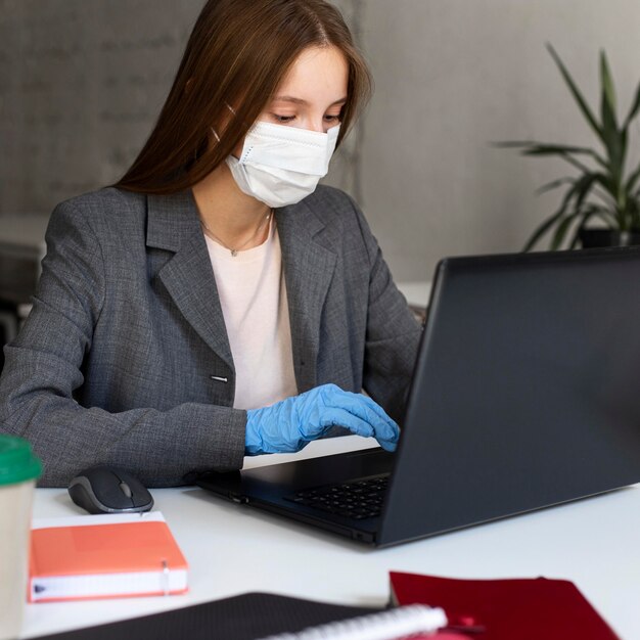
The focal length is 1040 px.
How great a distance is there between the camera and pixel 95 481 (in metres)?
1.04

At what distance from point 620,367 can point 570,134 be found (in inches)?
79.6

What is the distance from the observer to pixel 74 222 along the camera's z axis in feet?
4.75

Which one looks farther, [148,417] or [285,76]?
[285,76]

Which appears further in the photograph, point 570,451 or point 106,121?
point 106,121

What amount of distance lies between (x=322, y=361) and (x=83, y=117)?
389 cm

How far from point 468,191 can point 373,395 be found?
1.71 m

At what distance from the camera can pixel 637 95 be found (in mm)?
2492

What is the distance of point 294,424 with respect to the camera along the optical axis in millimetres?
1179

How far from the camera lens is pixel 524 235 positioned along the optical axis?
121 inches

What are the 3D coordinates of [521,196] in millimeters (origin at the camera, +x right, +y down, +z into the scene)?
(598, -365, 3068)

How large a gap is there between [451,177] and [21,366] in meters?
2.26

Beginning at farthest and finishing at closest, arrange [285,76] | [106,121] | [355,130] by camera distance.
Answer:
[106,121], [355,130], [285,76]

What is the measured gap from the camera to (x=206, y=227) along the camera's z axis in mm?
1597

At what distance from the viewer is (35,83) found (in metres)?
5.45

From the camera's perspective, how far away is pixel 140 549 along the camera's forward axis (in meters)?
0.87

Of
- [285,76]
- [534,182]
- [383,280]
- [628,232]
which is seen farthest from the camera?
[534,182]

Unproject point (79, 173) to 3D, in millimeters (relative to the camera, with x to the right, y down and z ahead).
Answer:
(-1215, -741, 5230)

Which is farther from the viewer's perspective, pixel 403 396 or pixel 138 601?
pixel 403 396

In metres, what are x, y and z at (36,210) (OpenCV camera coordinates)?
(-1.53, -0.59, 5.57)

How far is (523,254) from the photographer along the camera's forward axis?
90cm

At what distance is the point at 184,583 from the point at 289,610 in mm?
108

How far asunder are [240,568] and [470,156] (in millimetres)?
2506
